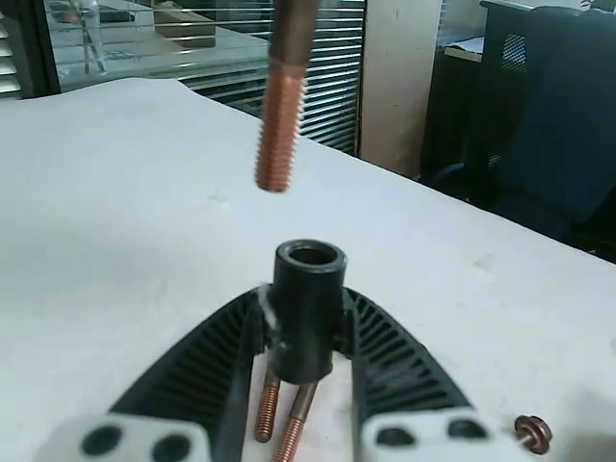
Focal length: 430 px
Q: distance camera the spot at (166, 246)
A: ~33.6 centimeters
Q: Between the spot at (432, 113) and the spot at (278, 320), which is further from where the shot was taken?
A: the spot at (432, 113)
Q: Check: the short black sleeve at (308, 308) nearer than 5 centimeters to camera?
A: nope
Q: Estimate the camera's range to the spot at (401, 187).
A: ~49.0 centimeters
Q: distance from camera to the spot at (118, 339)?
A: ~26.0 centimeters
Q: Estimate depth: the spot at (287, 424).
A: ~22.3 centimeters
